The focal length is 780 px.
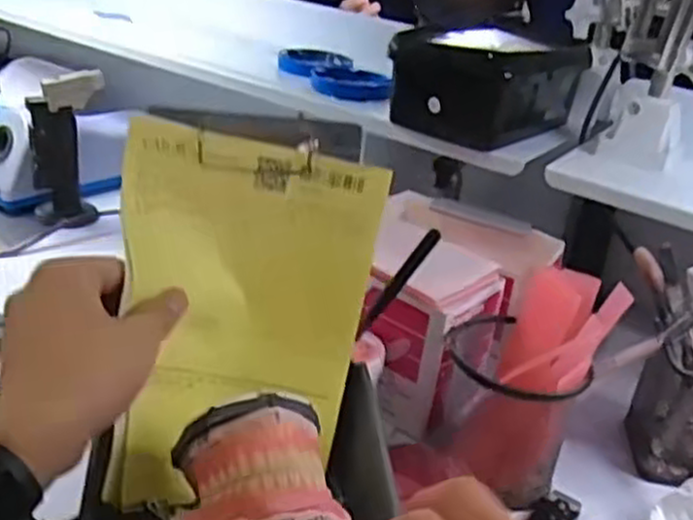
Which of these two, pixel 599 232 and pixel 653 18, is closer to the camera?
pixel 653 18

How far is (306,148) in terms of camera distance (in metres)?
0.45

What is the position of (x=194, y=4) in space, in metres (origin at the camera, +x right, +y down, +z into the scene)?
(-0.202, -0.341, 1.042)

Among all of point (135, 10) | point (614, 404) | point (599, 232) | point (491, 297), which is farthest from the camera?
point (135, 10)

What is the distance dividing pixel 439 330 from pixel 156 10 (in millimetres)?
716

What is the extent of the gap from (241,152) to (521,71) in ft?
1.10

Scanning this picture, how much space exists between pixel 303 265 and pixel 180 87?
2.106ft

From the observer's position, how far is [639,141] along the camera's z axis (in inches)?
25.48

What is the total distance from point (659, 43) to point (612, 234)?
0.572ft

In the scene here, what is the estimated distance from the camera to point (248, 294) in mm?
462

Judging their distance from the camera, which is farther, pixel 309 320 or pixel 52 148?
pixel 52 148

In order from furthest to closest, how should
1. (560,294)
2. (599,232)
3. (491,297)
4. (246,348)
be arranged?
(599,232) → (491,297) → (560,294) → (246,348)

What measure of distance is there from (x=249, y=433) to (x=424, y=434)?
0.756 feet

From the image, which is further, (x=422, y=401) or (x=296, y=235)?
(x=422, y=401)

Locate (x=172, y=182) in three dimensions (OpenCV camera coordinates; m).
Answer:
(-0.098, -0.044, 0.442)

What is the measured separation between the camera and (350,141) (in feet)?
1.52

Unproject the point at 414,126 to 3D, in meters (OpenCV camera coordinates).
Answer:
(0.059, -0.115, 0.674)

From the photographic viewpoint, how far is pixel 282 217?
460mm

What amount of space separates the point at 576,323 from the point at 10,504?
0.35m

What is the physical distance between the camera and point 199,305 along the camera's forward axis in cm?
45.0

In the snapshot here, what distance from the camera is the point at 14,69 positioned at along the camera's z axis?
1054mm

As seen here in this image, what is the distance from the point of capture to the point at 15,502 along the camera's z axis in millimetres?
293

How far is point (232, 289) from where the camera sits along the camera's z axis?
1.505 ft
